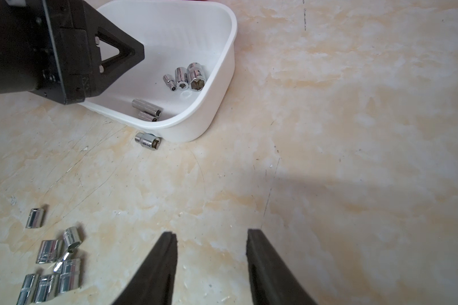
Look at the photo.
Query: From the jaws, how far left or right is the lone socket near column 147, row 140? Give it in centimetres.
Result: That's 7.6 centimetres left.
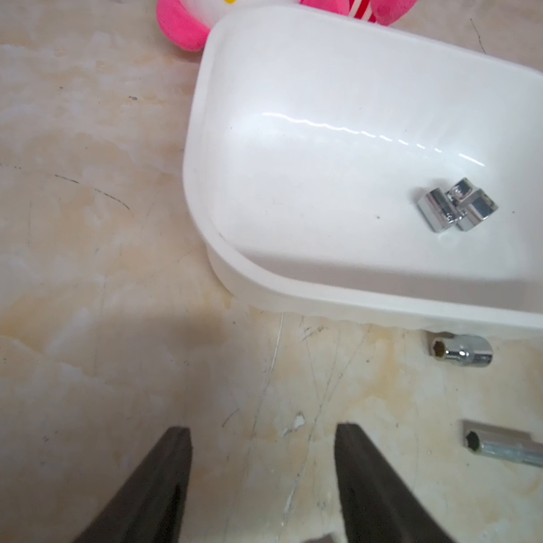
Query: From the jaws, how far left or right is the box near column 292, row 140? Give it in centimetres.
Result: That's 2.3 centimetres right.
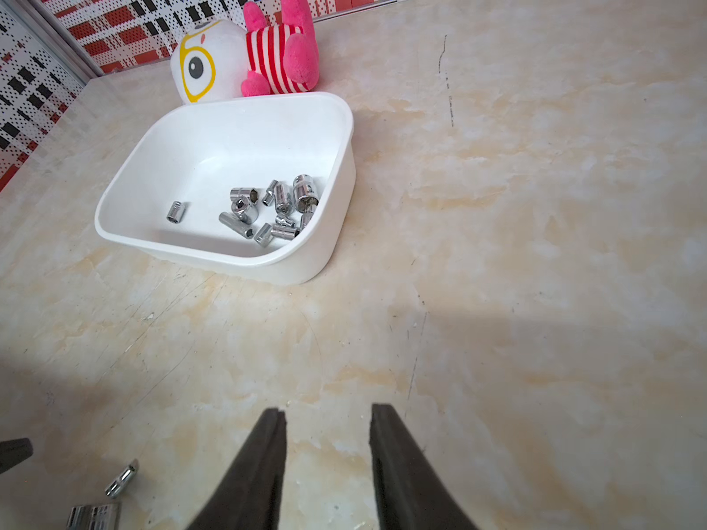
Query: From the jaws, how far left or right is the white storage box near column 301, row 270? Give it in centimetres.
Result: That's 1.9 centimetres left.
